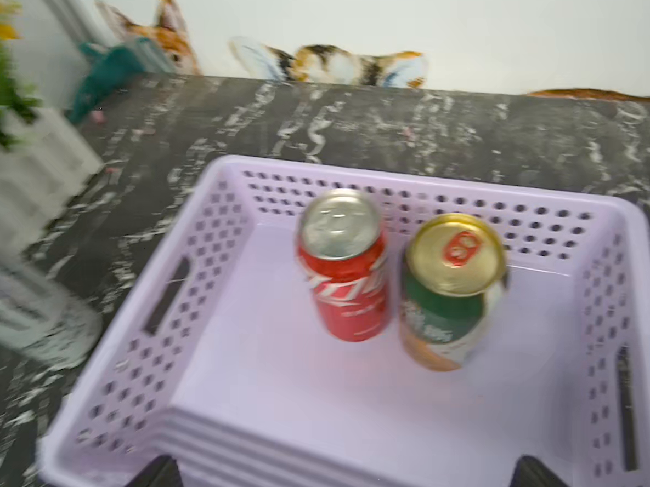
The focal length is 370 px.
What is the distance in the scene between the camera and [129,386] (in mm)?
278

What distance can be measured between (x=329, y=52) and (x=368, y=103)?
0.104 metres

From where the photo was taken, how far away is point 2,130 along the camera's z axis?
1.415ft

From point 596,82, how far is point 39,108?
26.10 inches

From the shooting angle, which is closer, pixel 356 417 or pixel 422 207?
pixel 356 417

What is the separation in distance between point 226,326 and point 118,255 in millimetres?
178

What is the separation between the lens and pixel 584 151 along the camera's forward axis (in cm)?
38.3

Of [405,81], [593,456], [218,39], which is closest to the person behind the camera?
[593,456]

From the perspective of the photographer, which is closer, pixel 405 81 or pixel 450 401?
pixel 450 401

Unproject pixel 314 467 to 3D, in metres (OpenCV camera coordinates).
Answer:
(-0.007, 0.156, 0.267)

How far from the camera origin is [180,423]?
308mm

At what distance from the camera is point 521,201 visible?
27.1 centimetres

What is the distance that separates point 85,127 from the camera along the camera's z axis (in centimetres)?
60.4

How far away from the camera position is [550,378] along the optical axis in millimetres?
265

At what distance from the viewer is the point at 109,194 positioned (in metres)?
0.502

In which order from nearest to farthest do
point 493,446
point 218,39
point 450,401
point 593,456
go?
point 593,456
point 493,446
point 450,401
point 218,39

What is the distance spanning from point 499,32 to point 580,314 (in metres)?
0.329

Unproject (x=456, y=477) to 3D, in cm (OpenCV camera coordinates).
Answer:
(9.2, 15.2, 24.4)

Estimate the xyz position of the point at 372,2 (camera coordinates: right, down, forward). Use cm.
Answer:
(6.1, -27.9, 47.2)

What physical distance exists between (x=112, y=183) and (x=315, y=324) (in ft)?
1.169

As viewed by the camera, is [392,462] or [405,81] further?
[405,81]

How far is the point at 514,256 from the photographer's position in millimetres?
314

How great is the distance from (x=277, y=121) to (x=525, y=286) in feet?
1.209
